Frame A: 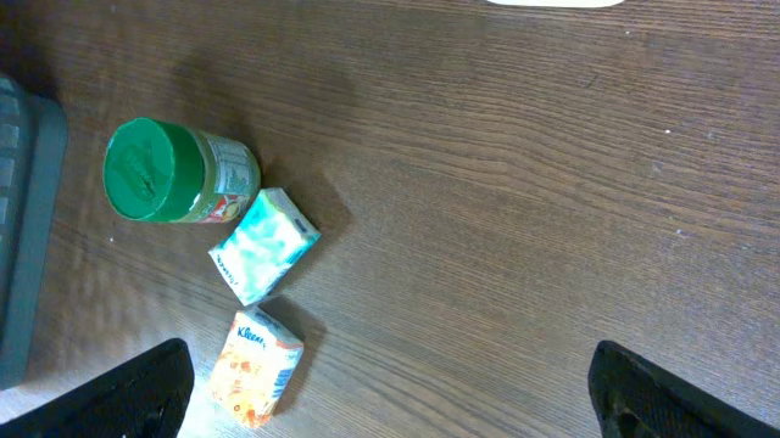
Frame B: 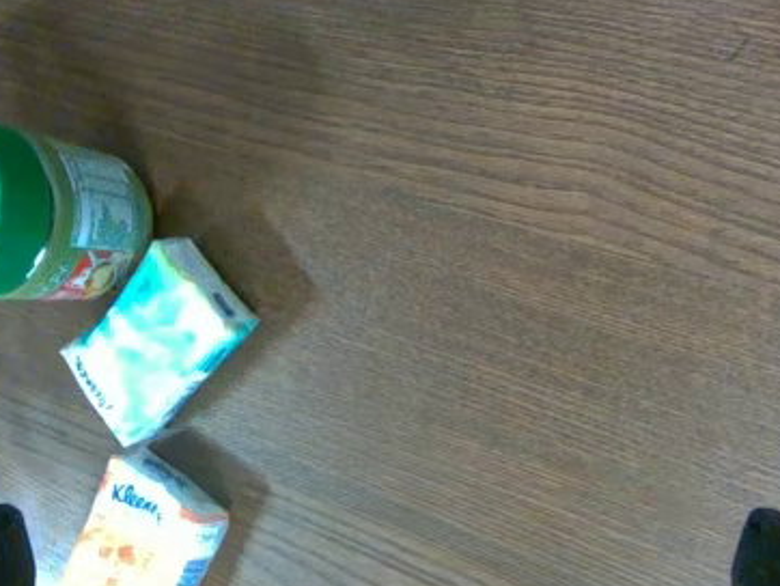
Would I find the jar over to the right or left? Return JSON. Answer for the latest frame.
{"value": "left"}
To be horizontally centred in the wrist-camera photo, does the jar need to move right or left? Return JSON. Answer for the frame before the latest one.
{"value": "right"}
